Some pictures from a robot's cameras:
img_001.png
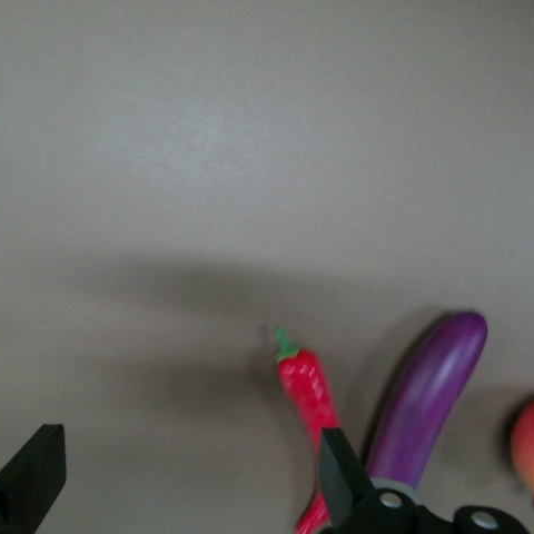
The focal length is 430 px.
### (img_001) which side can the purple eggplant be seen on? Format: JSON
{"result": "right"}

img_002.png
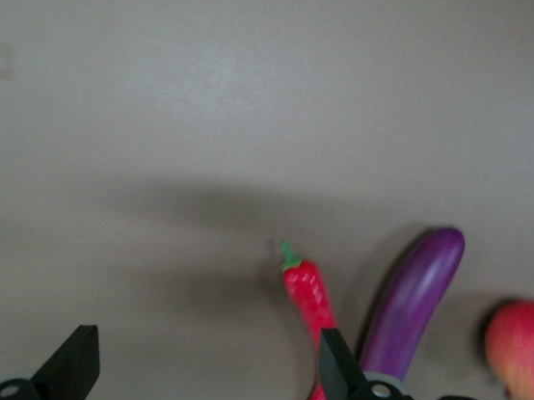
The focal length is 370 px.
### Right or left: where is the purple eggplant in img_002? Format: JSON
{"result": "right"}

